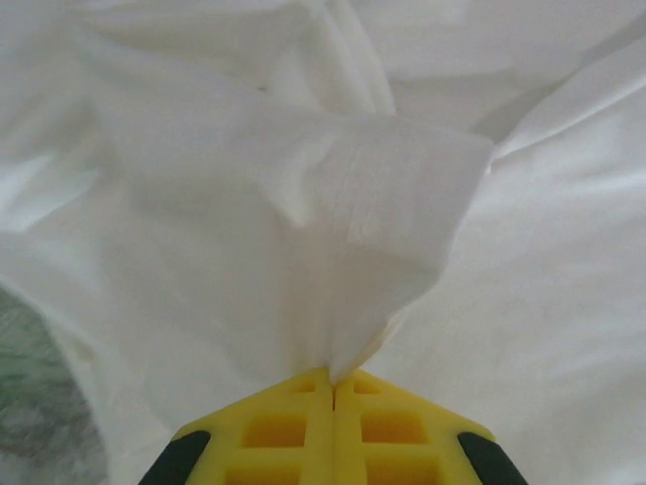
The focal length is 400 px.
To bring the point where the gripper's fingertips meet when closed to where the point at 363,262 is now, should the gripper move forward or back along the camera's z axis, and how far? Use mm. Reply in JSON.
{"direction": "forward", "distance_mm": 22}

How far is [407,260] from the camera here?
0.376ft

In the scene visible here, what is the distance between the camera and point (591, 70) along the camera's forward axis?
0.105 metres

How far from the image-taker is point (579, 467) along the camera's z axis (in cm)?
12.0

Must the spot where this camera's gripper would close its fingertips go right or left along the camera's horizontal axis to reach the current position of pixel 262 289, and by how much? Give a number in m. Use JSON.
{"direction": "left", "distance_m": 0.024}

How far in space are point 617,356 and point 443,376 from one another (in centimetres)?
5.0

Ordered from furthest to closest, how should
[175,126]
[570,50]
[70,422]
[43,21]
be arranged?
[70,422] > [43,21] > [175,126] > [570,50]

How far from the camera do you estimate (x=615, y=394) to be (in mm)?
114

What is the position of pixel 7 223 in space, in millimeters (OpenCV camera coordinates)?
(-140, -8, 171)

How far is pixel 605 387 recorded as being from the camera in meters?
0.114

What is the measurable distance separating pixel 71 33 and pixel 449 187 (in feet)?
0.531

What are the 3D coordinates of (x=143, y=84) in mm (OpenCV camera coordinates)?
(-69, -59, 146)

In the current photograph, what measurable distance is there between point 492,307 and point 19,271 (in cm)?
19.3

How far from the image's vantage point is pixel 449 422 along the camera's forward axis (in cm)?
6.6

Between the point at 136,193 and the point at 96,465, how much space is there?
0.142 meters

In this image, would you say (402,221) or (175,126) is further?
(175,126)

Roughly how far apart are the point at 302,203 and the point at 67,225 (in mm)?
119

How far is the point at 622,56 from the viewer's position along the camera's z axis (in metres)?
0.103

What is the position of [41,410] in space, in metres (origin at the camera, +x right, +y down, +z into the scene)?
(-0.149, 0.087, 0.204)

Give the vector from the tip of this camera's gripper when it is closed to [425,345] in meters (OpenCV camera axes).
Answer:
(0.031, -0.001, 0.039)

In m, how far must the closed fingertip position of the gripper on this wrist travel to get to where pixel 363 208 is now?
0.051

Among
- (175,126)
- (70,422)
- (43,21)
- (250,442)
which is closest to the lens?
(250,442)

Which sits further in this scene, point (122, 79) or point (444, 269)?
point (122, 79)

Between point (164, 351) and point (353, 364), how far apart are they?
9.9 centimetres

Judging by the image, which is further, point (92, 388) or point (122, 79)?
point (92, 388)

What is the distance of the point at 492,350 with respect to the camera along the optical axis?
0.407 ft

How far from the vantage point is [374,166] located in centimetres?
11.8
